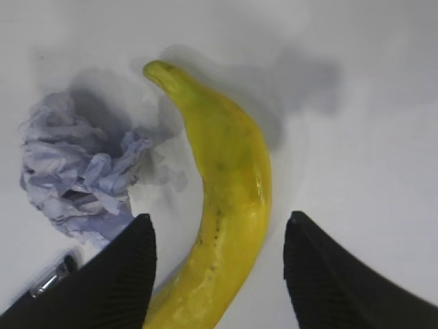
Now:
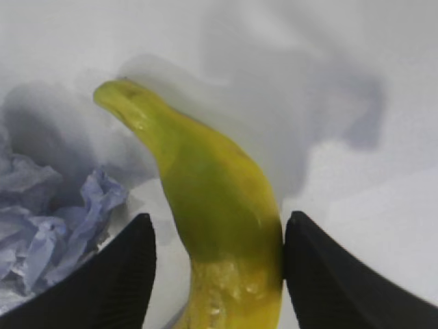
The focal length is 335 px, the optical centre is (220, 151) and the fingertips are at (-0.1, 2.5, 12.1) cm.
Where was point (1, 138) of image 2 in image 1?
[68, 103]
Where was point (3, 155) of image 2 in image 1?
[70, 115]
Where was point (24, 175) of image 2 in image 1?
[83, 127]
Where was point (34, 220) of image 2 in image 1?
[89, 156]
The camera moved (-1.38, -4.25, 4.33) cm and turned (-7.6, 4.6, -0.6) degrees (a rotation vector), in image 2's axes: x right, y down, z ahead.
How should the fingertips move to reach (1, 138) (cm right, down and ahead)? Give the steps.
Same point in image 1: (68, 103)
Lens distortion: small
Corrected for the turn = (68, 103) rotated by (7.6, -4.6, 0.6) degrees = (30, 52)
Shift in y = 52 - 138 = -86 px
Pixels from centre = 52 - 151 = -99 px
Depth = (focal length * move down - pixels from centre * move ahead) / shift = (335 * (-4.25) - (-99) * 4.33) / (-86) = (-1423.75 - (-428.67)) / (-86) = -995.08 / (-86) = 11.6 cm
Right of the camera = (x - centre x) * depth / focal length = (1 - 220) * 11.6 / 335 = -7.6 cm
Down from the camera = (y - centre y) * depth / focal length = (138 - 151) * 11.6 / 335 = -0.5 cm
Offset = (right, down, depth) - fingertips = (-7.6, -0.5, 11.6) - (-0.1, 2.5, 12.1) = (-7.5, -3.0, -0.5) cm
Is that point where the fingertips would close? no
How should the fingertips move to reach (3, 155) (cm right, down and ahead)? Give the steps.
Same point in image 1: (70, 115)
Lens distortion: small
Corrected for the turn = (70, 115) rotated by (7.6, -4.6, 0.6) degrees = (33, 65)
Shift in y = 65 - 155 = -90 px
Pixels from centre = 65 - 151 = -86 px
Depth = (focal length * move down - pixels from centre * move ahead) / shift = (335 * (-4.25) - (-86) * 4.33) / (-90) = (-1423.75 - (-372.38)) / (-90) = -1051.37 / (-90) = 11.7 cm
Right of the camera = (x - centre x) * depth / focal length = (3 - 220) * 11.7 / 335 = -7.6 cm
Down from the camera = (y - centre y) * depth / focal length = (155 - 151) * 11.7 / 335 = 0.1 cm
Offset = (right, down, depth) - fingertips = (-7.6, 0.1, 11.7) - (-0.1, 2.5, 12.1) = (-7.5, -2.4, -0.4) cm
Is that point where the fingertips would close? no
